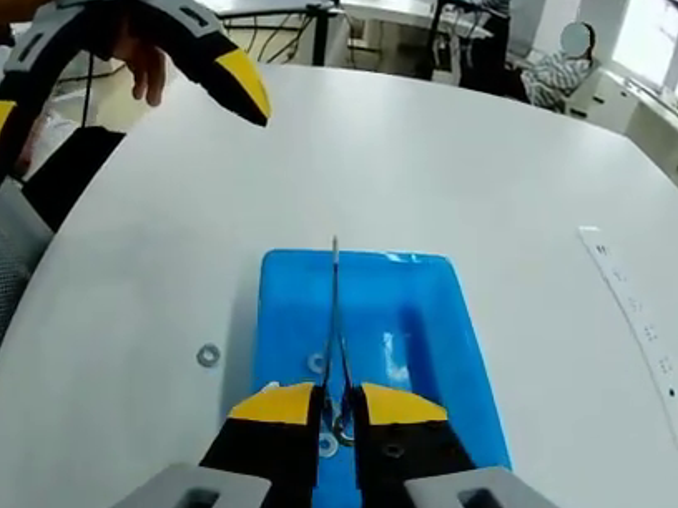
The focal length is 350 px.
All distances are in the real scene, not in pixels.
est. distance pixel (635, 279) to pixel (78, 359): 559 mm
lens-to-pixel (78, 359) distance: 187 mm
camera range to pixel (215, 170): 350 mm
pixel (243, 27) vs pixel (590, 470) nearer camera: pixel (590, 470)
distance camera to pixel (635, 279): 318 mm
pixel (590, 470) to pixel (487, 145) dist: 457 mm
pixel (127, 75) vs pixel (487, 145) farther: pixel (127, 75)
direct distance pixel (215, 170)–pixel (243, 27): 4145 mm
